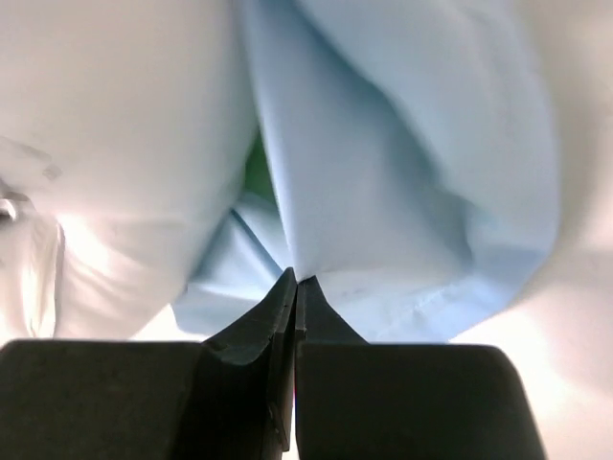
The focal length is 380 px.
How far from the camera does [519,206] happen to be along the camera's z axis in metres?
0.197

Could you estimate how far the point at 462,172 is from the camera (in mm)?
197

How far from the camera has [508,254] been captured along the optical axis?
0.209 m

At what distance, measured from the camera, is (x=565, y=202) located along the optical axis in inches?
7.80

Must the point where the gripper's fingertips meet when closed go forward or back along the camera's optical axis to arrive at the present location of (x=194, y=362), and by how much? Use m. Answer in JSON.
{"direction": "back", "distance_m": 0.117}

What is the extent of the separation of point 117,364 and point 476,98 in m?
0.201

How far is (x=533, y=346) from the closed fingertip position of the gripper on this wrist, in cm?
16.6

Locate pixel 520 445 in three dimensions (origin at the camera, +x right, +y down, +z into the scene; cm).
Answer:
(1.6, 1.6, 2.7)

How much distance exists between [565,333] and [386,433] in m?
0.233

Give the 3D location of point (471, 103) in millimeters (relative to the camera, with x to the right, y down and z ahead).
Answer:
(83, -64, 186)

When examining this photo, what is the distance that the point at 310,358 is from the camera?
31 millimetres

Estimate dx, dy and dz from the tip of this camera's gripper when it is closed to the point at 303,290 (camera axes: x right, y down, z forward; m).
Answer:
(0.004, -0.001, -0.038)

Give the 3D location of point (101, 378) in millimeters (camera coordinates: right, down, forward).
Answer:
(-17, 12, 30)

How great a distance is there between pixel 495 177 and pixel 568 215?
47mm

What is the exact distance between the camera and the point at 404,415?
2.8cm

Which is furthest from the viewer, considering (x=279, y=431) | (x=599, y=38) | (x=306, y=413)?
(x=599, y=38)

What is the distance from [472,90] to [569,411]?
192 millimetres

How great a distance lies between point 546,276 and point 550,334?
3.5 centimetres

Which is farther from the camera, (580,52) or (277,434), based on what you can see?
(580,52)

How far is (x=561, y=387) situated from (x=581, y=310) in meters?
0.049

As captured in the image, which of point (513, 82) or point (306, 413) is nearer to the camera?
point (306, 413)

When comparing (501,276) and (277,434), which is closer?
(277,434)

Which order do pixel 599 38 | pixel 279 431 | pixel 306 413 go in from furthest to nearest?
pixel 599 38 → pixel 279 431 → pixel 306 413

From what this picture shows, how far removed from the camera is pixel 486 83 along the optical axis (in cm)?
18.4

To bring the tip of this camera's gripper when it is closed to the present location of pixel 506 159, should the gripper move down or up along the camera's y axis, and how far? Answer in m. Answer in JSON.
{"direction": "up", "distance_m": 0.056}

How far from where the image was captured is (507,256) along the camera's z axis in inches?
8.27

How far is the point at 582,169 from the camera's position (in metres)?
0.192
